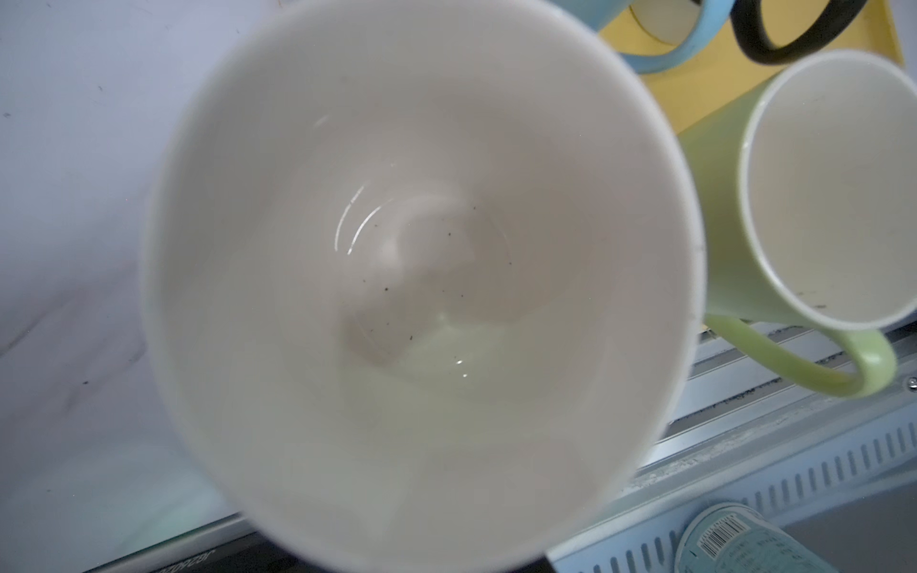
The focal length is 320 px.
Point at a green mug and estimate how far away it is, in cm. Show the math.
Pixel: (804, 156)
Opposite edges: (798, 62), (798, 383)
Apparent size = 383 - 62 = 321 px
Actual size ≈ 12.3 cm
Depth = focal length · actual size / apparent size = 320 · 12.3 / 321 = 12.3 cm
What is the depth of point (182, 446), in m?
0.171
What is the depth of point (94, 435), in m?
0.165
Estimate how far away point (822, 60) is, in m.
0.100
